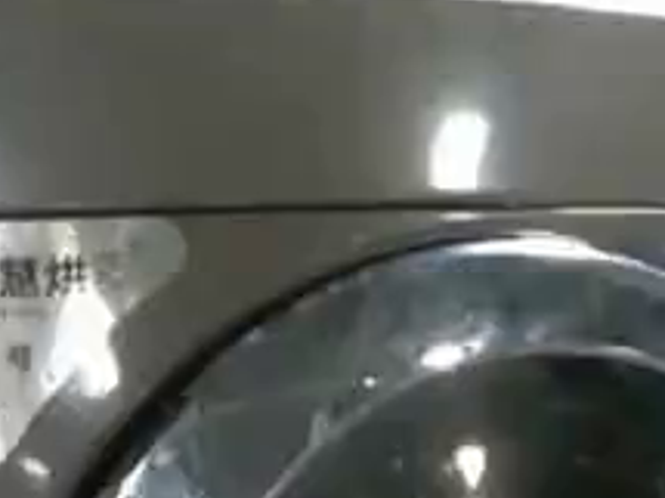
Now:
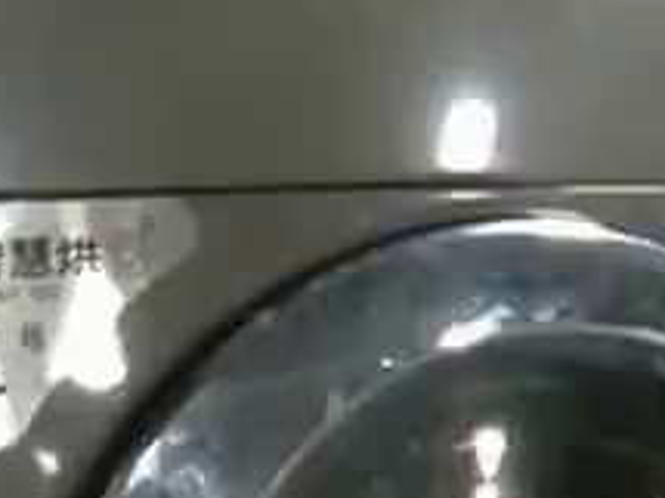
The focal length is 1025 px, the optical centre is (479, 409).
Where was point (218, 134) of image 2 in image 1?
[208, 155]
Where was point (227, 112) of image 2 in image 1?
[217, 133]
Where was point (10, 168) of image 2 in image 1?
[1, 187]
